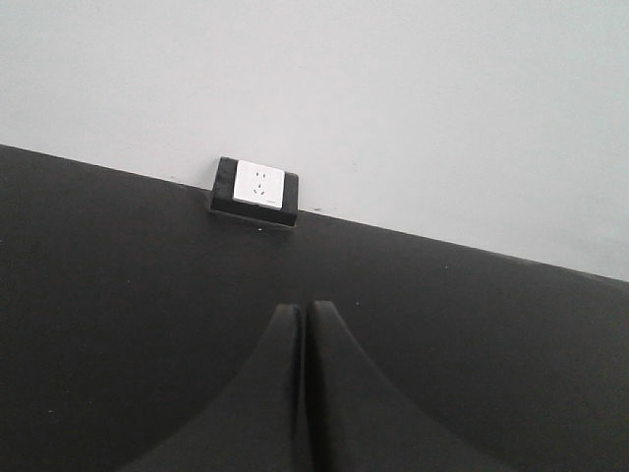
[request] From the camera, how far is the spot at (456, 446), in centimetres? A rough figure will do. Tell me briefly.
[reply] Roughly 6 cm.
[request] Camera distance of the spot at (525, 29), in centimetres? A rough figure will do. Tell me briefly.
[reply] Maybe 84 cm.
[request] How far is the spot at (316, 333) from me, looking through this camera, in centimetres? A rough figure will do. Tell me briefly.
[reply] 10 cm.
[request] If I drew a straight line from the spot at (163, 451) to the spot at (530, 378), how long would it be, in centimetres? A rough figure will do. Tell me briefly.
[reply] Roughly 66 cm.
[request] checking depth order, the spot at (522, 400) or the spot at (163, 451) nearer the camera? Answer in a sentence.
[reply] The spot at (163, 451) is in front.
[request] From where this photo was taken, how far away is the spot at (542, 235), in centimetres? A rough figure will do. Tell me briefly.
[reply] 103 cm from the camera.
